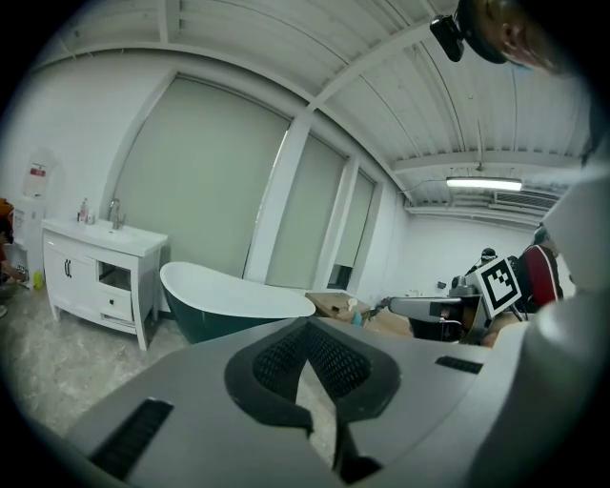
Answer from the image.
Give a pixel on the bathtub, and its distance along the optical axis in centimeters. (230, 300), 120 cm
